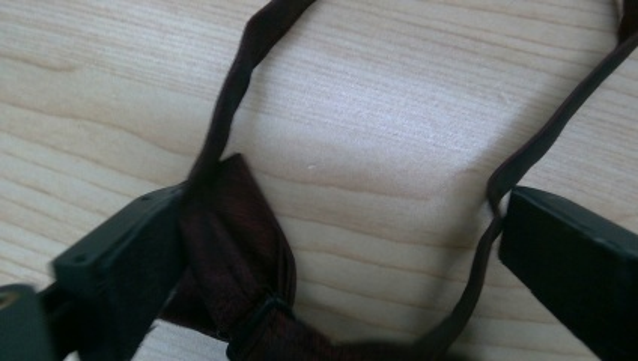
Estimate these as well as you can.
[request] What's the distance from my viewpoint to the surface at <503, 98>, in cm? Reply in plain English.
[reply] From the viewpoint of this photo, the surface at <503, 98> is 10.4 centimeters away.
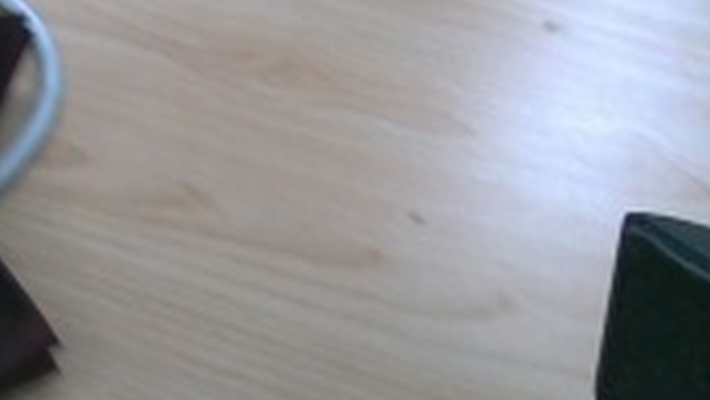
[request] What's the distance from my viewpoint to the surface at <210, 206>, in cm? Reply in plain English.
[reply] From the viewpoint of this photo, the surface at <210, 206> is 22.9 centimeters away.
